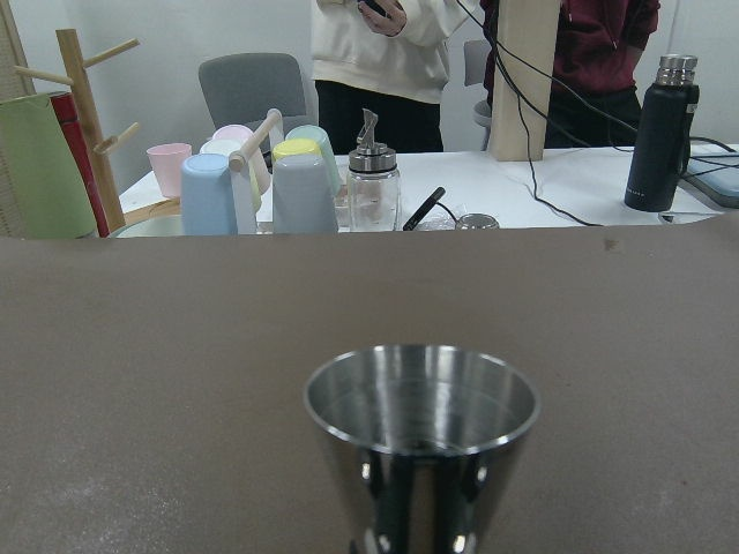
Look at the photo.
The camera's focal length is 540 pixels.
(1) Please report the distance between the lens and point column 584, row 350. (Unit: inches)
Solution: 14.0 in.
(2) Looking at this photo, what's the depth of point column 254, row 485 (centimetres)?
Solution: It's roughly 26.6 cm from the lens.
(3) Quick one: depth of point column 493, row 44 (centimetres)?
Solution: The camera is 107.5 cm from point column 493, row 44.
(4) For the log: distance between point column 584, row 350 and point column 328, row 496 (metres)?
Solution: Approximately 0.198 m.
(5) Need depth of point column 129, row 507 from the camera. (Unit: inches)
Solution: It's roughly 10.1 in from the lens.
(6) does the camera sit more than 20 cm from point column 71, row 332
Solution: yes
